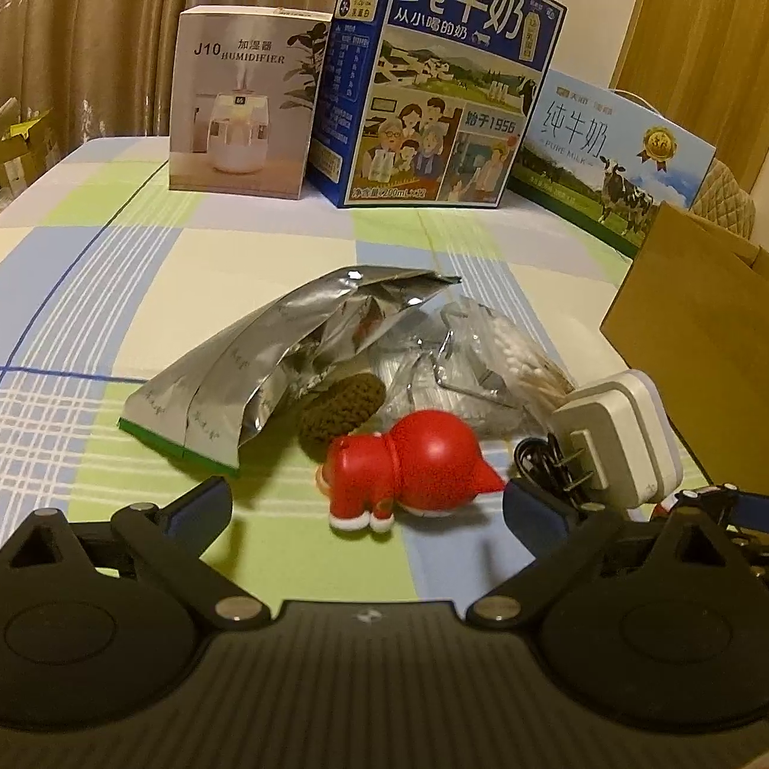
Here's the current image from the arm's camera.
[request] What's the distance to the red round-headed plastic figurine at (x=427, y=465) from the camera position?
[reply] 168 mm.
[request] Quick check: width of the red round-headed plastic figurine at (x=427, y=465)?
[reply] 38 mm.
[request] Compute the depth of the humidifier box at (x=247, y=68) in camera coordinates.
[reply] 306 mm.
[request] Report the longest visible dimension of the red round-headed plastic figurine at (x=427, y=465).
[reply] 64 mm.
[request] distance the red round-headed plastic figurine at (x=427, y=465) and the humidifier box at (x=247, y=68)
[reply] 355 mm.
